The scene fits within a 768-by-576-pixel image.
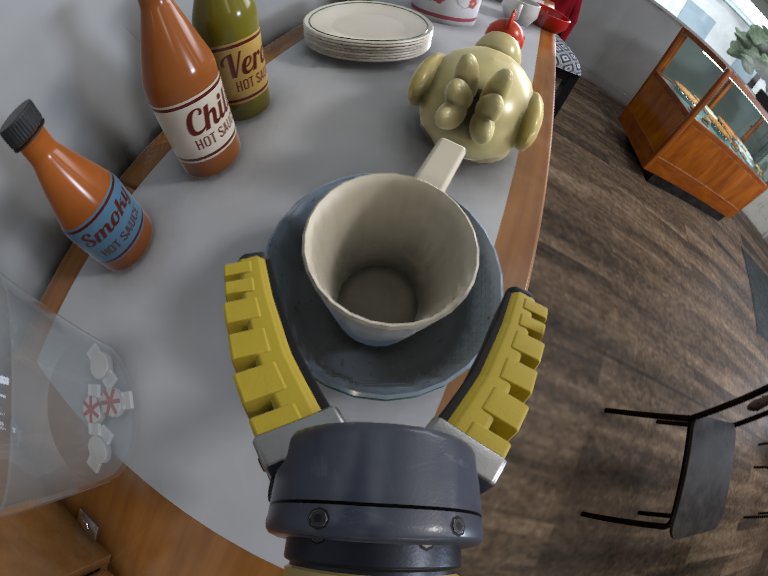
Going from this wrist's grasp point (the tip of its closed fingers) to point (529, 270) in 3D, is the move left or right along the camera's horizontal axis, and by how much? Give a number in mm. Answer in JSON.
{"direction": "right", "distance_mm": 119}

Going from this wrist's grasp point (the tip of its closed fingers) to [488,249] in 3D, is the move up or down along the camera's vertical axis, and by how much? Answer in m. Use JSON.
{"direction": "up", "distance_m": 0.028}

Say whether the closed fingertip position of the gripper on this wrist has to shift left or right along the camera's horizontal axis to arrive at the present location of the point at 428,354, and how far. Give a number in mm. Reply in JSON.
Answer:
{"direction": "right", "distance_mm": 26}

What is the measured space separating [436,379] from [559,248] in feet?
4.485

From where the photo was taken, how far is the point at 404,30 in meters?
0.335

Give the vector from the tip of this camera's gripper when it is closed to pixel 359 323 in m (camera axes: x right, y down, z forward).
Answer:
(-0.011, 0.009, 0.004)

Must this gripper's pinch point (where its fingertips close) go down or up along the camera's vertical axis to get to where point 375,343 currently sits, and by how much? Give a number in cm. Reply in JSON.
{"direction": "down", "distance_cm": 2.8}

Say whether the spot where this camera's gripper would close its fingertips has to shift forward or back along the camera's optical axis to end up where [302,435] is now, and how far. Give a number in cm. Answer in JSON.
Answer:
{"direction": "back", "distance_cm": 6.2}

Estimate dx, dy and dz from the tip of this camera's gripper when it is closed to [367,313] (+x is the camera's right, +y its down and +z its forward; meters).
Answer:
(-0.012, 0.012, 0.090)

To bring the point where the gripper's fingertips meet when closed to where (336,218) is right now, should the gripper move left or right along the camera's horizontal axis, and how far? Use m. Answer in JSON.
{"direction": "left", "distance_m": 0.026}

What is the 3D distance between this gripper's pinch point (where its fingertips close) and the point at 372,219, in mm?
74

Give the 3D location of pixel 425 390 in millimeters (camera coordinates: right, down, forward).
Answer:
(20, 49, 146)

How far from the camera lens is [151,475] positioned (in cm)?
15.7

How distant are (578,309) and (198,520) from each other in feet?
4.549

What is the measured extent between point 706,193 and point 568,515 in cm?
237.7

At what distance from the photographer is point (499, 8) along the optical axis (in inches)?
20.24

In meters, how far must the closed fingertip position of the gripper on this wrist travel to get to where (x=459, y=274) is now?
0.049

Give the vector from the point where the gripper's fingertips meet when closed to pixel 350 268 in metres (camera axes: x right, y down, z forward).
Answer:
(-0.024, -0.018, 0.092)

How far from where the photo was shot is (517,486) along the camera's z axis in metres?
0.894

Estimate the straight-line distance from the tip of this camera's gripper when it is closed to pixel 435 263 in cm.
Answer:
7.2
